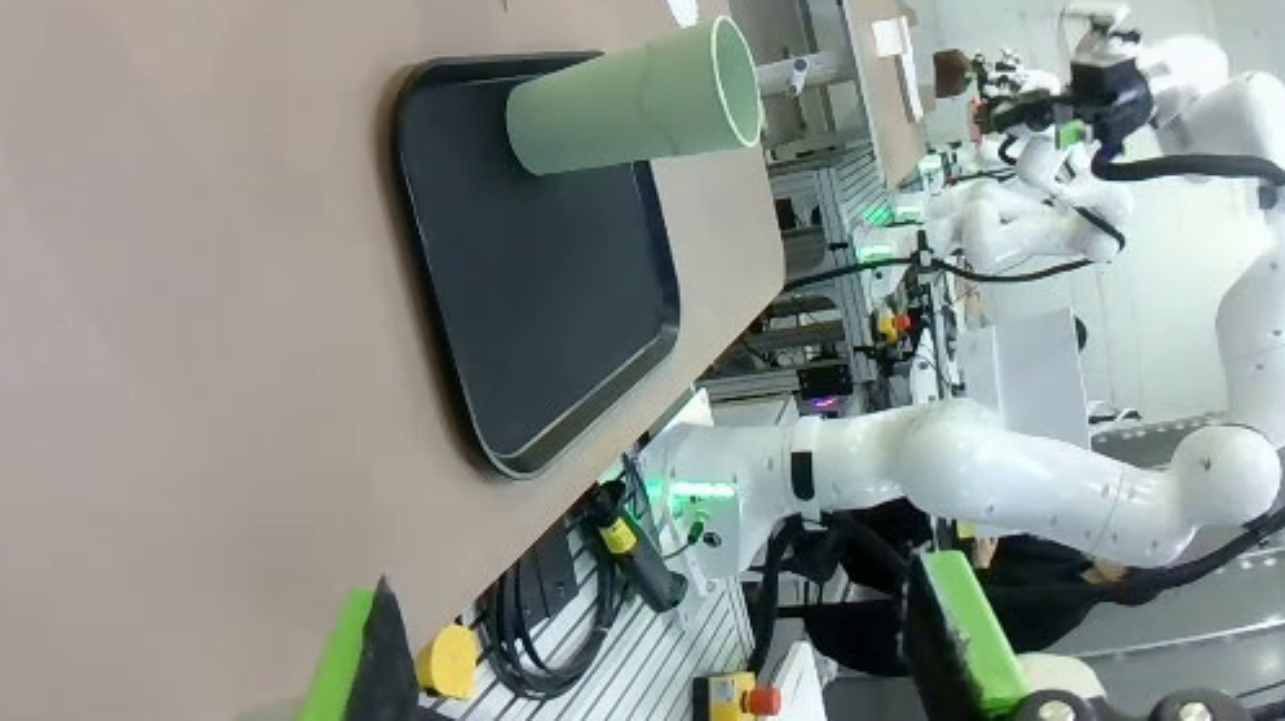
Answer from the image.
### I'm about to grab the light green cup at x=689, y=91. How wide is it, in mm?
Best guess: 69 millimeters.

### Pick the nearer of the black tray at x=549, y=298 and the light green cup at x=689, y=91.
The nearer one is the light green cup.

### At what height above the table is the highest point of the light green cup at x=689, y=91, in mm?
It reaches 162 millimeters.

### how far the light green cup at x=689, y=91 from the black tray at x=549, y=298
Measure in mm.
I get 181 millimeters.

